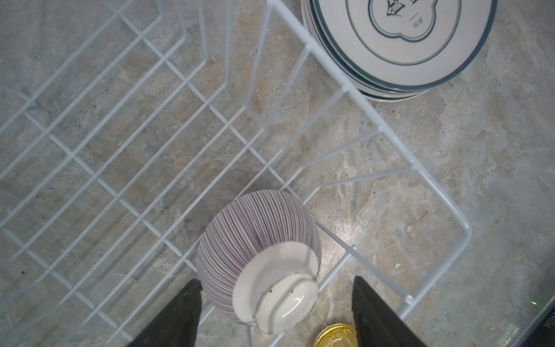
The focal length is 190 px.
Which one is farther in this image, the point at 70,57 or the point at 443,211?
the point at 443,211

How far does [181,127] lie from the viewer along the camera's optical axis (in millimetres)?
193

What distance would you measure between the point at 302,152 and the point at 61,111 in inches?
9.42

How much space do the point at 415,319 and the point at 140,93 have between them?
38.7 centimetres

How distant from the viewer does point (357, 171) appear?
0.717ft

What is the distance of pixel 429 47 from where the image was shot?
0.191m

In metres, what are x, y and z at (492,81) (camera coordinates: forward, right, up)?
(0.232, 0.264, 0.109)

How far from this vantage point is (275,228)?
0.456 feet

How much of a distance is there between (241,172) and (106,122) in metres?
0.137

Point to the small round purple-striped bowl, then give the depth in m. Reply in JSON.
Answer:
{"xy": [258, 258], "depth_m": 0.131}

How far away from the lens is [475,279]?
0.781ft

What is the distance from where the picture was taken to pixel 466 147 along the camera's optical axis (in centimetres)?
23.2

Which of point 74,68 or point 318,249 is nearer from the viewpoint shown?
point 318,249

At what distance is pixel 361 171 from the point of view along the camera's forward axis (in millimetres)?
219

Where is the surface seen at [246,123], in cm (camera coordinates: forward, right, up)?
(20.4, -2.8, 5.4)

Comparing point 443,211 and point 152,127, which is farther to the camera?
point 443,211

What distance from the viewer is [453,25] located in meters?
0.191

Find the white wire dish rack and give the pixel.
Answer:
[379, 129]

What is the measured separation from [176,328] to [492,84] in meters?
0.373
